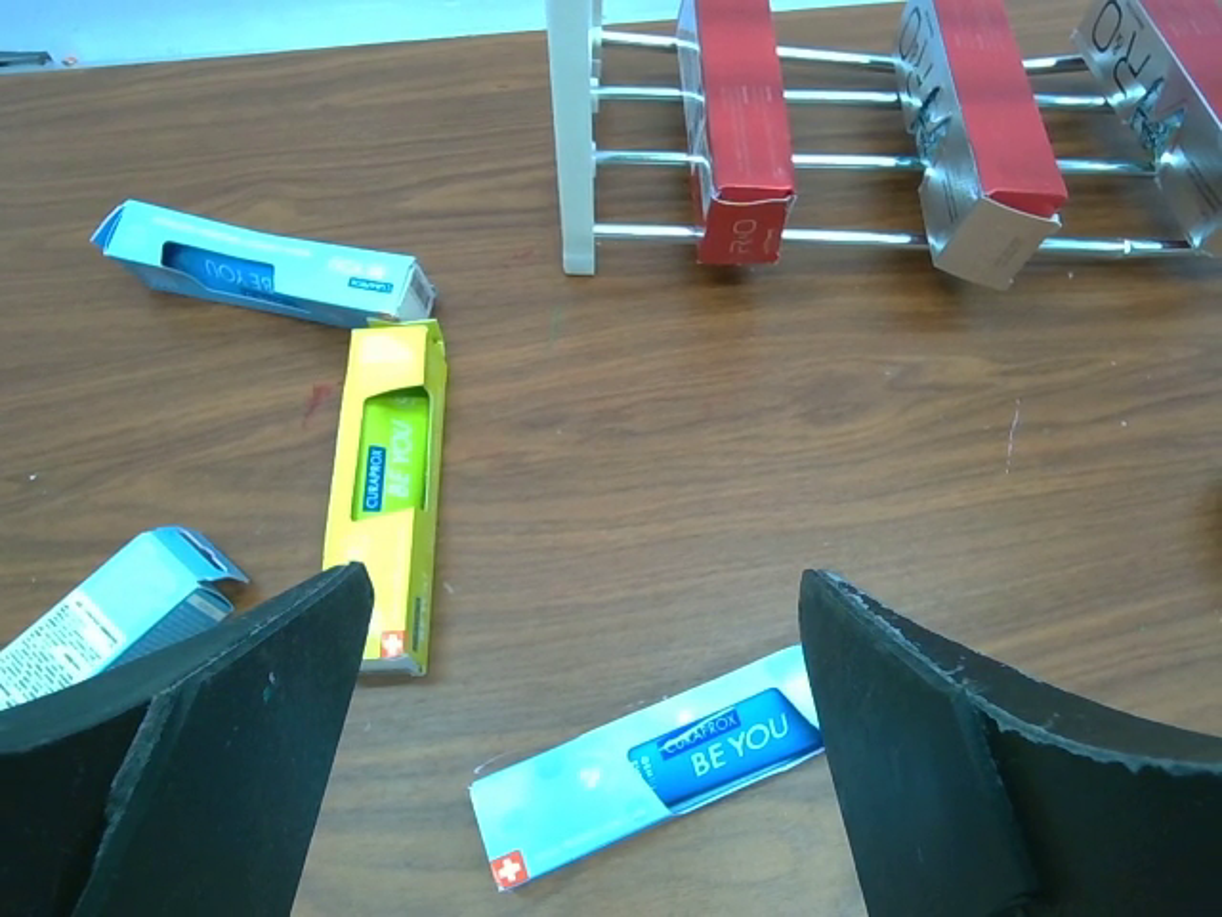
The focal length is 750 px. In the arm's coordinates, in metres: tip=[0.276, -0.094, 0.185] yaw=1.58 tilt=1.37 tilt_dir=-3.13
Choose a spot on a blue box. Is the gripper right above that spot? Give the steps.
Blue box: at (676, 755)
Where the gripper would land: (601, 727)
Gap right in the image ~ 0.027 m
Gap up in the image ~ -0.009 m
Image right, in the arm's axes = (cos(yaw), sin(yaw)) = (cos(1.58), sin(1.58)) = (-0.009, 1.000)
Image up, in the arm's axes = (-sin(yaw), cos(yaw)) = (-1.000, -0.009)
Move = gap right * image right + gap up * image up = 0.027 * (-0.009, 1.000) + (-0.009) * (-1.000, -0.009) = (0.009, 0.027) m
Target = tip + move = (0.276, -0.094) + (0.009, 0.027) = (0.285, -0.067) m
Length of the move = sqrt(0.009**2 + 0.027**2) = 0.028 m
Lined up (within 0.02 m)? 0.028 >= 0.02, so no
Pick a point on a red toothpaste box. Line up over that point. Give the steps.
Red toothpaste box: at (995, 191)
Where the gripper would land: (601, 727)
Gap right in the image ~ 0.178 m
Gap up in the image ~ 0.222 m
Image right, in the arm's axes = (cos(yaw), sin(yaw)) = (cos(1.58), sin(1.58)) = (-0.009, 1.000)
Image up, in the arm's axes = (-sin(yaw), cos(yaw)) = (-1.000, -0.009)
Move = gap right * image right + gap up * image up = 0.178 * (-0.009, 1.000) + 0.222 * (-1.000, -0.009) = (-0.224, 0.176) m
Target = tip + move = (0.276, -0.094) + (-0.224, 0.176) = (0.052, 0.082) m
Length of the move = sqrt((-0.224)**2 + 0.176**2) = 0.285 m
Lined up already (within 0.02 m)? 0.285 >= 0.02, so no
